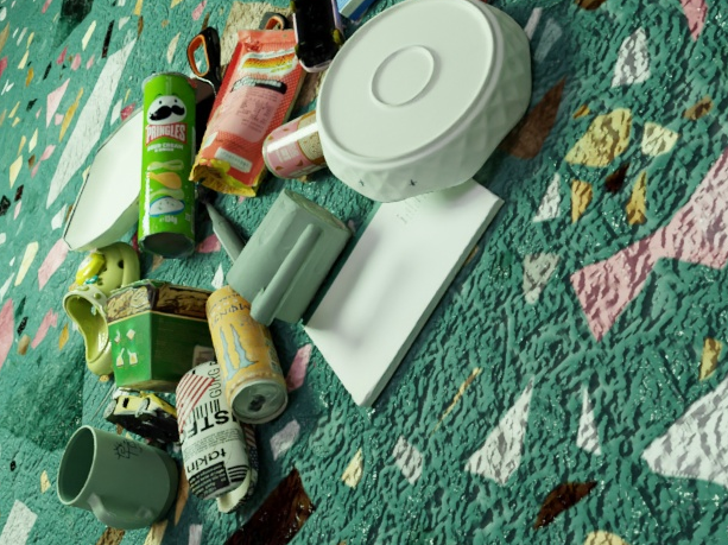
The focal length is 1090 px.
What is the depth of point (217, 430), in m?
1.024
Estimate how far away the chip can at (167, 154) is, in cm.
135.0
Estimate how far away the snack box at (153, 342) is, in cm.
117.4
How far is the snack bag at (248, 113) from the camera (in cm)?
125.2
